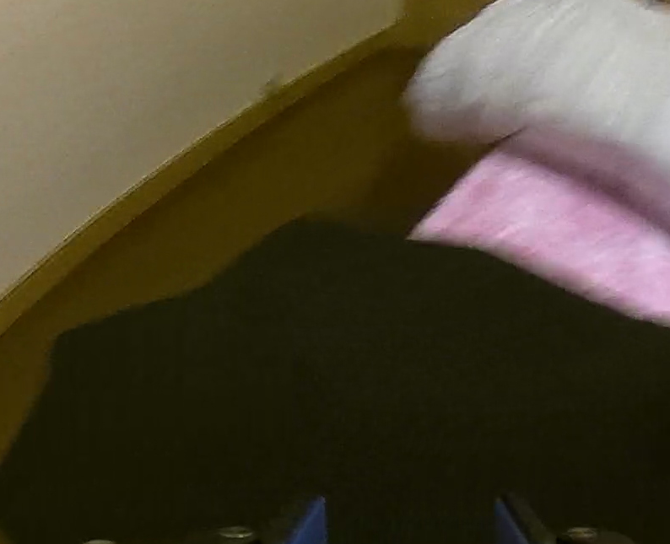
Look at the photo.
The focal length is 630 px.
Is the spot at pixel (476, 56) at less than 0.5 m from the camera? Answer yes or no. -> No.
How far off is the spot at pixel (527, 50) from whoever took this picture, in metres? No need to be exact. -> 0.68 m.
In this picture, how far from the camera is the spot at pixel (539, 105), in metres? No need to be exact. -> 0.64 m.
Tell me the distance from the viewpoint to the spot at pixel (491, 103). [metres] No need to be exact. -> 0.65 m.
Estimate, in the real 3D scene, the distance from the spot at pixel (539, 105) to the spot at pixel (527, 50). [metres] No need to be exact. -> 0.09 m.
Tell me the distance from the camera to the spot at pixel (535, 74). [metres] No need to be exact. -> 0.66 m.
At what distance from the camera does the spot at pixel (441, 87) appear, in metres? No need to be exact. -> 0.66 m.
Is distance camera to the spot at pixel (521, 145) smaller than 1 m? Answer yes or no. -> Yes.
